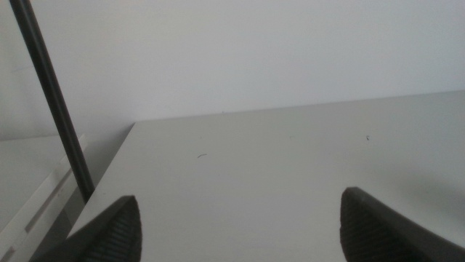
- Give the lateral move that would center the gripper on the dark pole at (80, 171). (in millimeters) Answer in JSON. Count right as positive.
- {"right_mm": -216}
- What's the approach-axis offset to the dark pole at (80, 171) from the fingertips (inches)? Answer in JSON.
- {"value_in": 12.3}
